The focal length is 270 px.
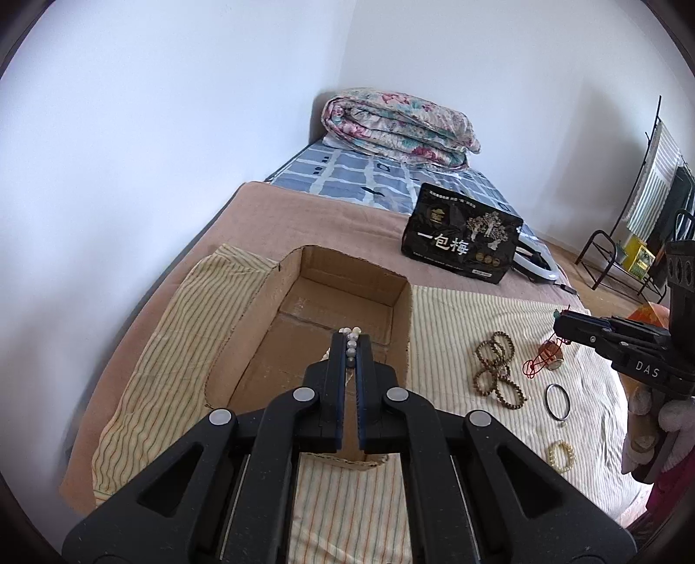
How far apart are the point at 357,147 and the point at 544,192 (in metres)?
1.471

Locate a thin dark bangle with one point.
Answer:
[557,401]

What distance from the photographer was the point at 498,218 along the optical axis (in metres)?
0.467

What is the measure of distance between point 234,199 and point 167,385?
434mm

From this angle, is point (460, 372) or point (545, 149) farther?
point (545, 149)

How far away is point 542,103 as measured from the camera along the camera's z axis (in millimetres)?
1143

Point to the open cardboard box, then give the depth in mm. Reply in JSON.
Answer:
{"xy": [304, 300], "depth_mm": 371}

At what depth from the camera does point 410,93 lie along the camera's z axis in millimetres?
1307

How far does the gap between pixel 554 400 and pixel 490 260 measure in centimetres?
30.5

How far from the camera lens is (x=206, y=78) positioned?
30.6 cm

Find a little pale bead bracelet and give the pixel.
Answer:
[561, 454]

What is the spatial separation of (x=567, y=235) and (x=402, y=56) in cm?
188.5

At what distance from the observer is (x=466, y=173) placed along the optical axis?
1366 millimetres

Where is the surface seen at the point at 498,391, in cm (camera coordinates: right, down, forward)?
(20.9, 16.3, 30.6)

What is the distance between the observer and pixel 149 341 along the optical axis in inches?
10.44

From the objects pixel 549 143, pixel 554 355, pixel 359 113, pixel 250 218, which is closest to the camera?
pixel 554 355

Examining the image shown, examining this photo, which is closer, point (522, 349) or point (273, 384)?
point (273, 384)

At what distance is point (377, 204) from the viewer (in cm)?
70.8

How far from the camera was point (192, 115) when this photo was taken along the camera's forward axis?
0.317 meters

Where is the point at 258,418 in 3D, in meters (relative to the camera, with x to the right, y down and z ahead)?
(-0.026, 0.041, 0.065)
